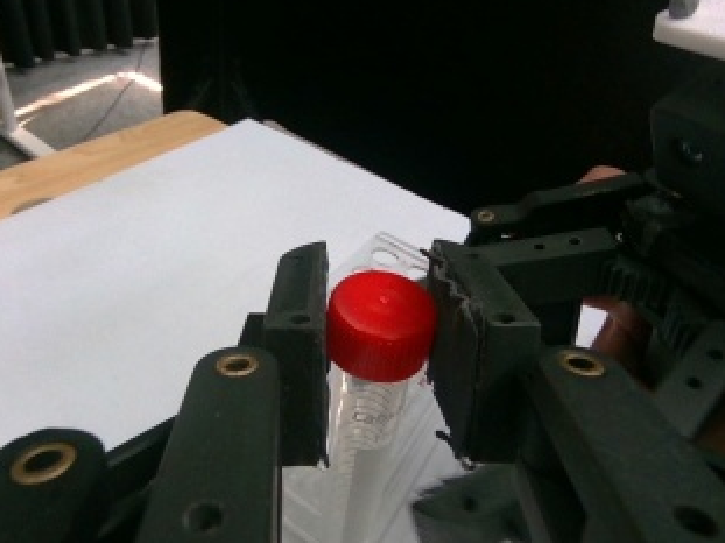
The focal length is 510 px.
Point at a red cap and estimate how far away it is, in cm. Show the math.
Pixel: (381, 308)
Edges: (381, 271), (381, 381)
Size in pixels = 381 - 271 = 110 px
Physical size ~ 1.9 cm
Distance = focal length * physical size / size in pixels = 510 * 1.9 / 110 = 8.8 cm
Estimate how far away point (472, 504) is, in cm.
10.7
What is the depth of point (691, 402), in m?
0.11
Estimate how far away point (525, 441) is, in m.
0.07
